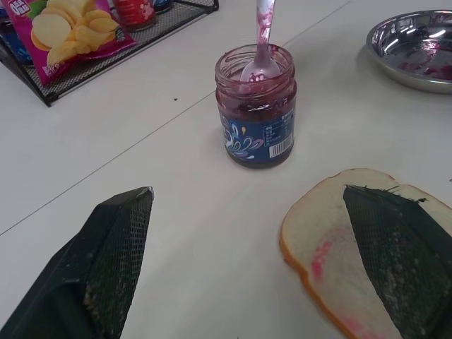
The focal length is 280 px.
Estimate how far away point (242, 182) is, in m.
0.218
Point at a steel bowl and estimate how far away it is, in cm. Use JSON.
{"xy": [417, 46], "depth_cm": 28.6}
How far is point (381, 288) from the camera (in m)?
0.079
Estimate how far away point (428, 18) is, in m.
0.286
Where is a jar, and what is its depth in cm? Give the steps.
Position in the image: (256, 106)
Edges: (218, 106), (294, 106)
Size in the image = 294 − 218 = 76 px
Physical size ≈ 5.2 cm
Distance from the camera = focal length × physical size / size in the image = 280 × 5.2 / 76 = 19.2 cm
